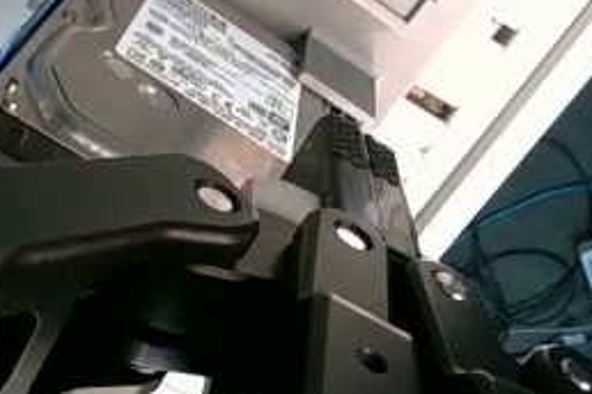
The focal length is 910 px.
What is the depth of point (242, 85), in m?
0.300
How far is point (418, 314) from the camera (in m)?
0.117
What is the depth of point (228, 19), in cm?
33.5
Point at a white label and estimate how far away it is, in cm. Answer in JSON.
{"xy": [175, 40], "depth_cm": 29.3}
